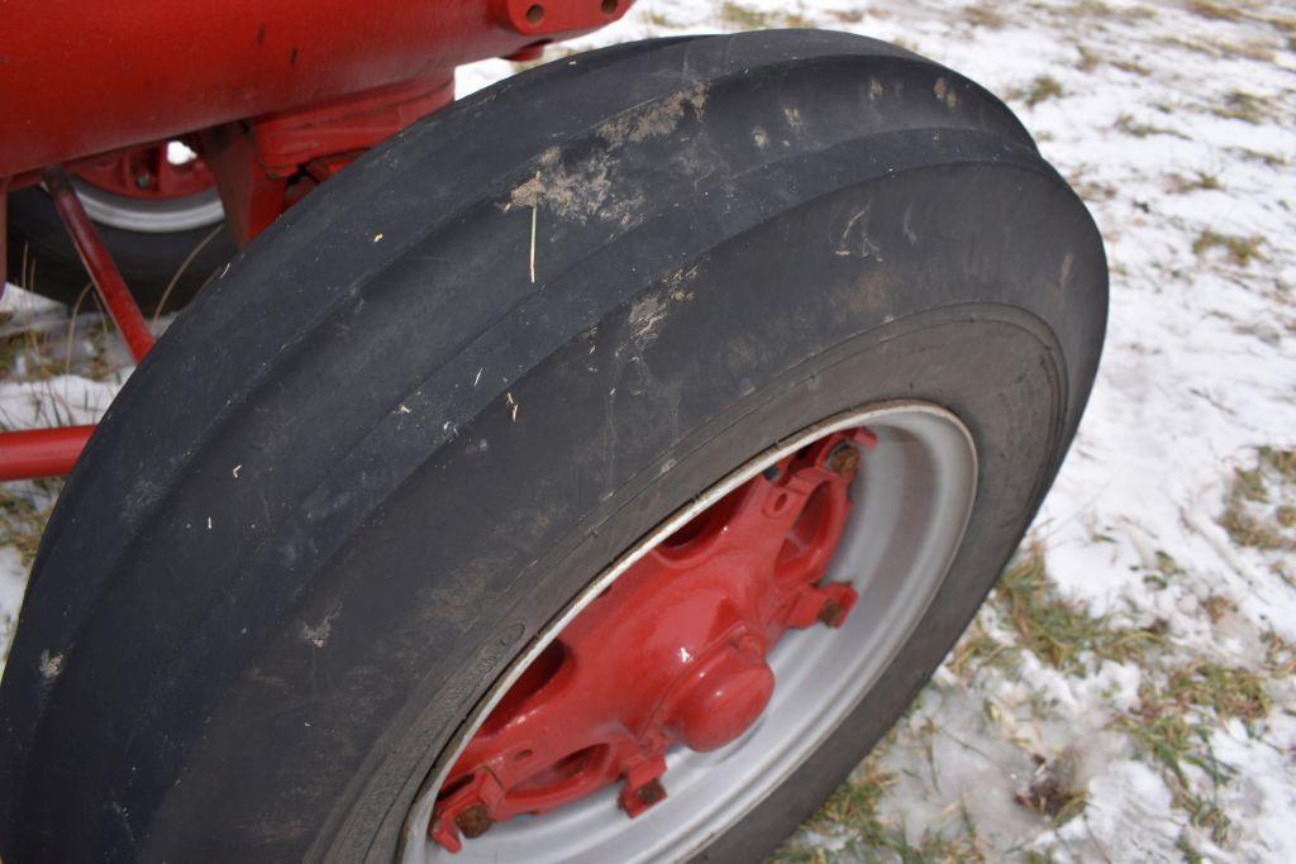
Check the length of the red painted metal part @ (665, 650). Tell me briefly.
Roughly 37.0cm at its longest.
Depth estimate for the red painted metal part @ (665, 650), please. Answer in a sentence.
It's 97.5cm away.
